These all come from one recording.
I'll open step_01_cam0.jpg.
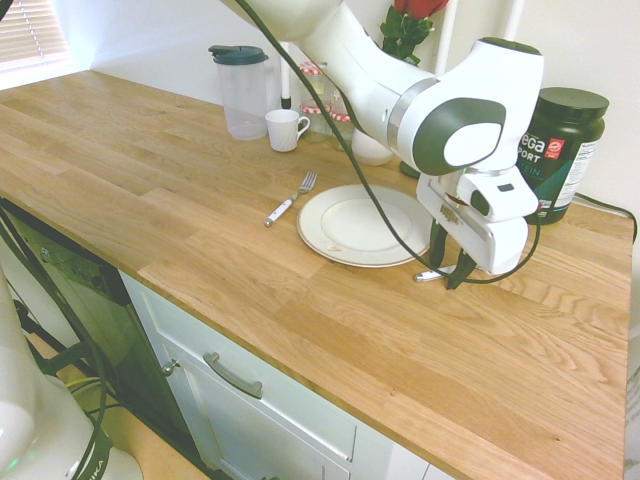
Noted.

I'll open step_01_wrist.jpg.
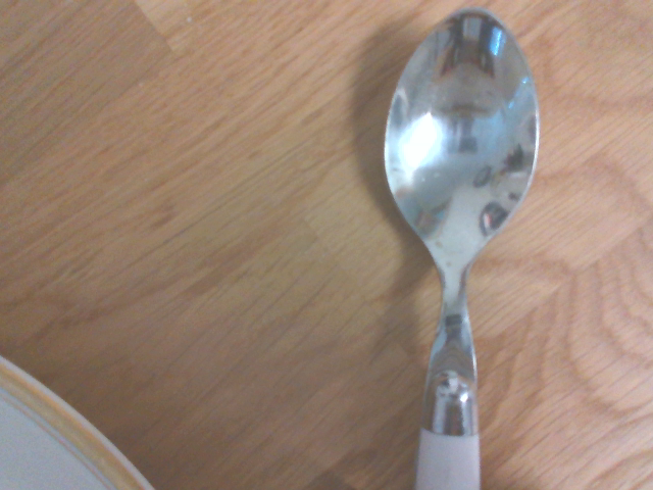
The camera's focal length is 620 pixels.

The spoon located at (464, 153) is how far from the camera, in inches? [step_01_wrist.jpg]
~5.3in.
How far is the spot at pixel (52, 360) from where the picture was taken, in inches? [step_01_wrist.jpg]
~5.6in.
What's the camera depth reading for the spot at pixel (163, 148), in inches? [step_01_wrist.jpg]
~5.7in.
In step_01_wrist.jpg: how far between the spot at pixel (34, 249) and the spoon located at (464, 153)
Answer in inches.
~3.9in.
